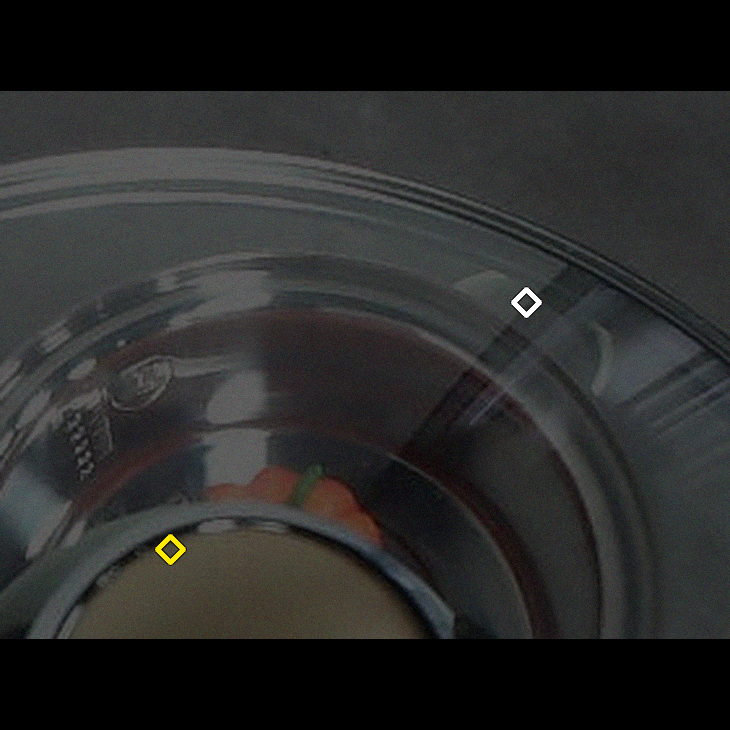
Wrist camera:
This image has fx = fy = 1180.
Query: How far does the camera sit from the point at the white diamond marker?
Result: Roughly 22.2cm.
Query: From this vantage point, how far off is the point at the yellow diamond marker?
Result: Roughly 11.5cm.
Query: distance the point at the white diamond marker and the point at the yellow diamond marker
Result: Roughly 12.2cm.
